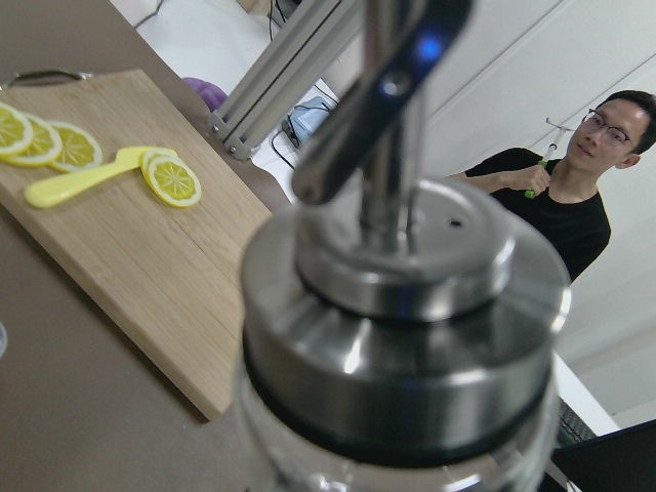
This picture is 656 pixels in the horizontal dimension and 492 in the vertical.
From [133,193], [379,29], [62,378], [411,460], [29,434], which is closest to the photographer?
[379,29]

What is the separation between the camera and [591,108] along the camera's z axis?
6.686 feet

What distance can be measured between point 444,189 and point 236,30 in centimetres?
107.4

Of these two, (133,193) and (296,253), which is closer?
(296,253)

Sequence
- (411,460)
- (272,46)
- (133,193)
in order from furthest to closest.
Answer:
(272,46), (133,193), (411,460)

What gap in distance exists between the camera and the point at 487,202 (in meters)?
0.145

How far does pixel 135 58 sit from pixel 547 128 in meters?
2.017

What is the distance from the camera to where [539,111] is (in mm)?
2136

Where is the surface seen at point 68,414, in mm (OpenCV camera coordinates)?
(-173, 113, 313)

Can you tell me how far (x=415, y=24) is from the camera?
0.095 metres

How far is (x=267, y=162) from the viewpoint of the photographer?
85.1 cm

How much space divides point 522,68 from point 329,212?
7.494 feet

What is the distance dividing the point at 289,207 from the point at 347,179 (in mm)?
46

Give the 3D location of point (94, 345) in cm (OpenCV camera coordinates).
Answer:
(-17.4, 7.5, 35.1)

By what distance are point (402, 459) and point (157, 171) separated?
0.399 metres

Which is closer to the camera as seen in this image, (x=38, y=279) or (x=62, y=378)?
(x=62, y=378)

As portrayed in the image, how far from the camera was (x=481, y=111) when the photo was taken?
224.8cm

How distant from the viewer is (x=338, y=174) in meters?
0.109

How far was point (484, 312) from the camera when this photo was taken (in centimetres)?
12.6

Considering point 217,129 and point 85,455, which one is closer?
point 85,455

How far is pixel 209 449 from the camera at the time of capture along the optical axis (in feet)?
1.202

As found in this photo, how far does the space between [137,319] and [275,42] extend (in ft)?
1.091

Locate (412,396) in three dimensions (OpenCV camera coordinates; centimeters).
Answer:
(2.0, 3.7, 11.6)
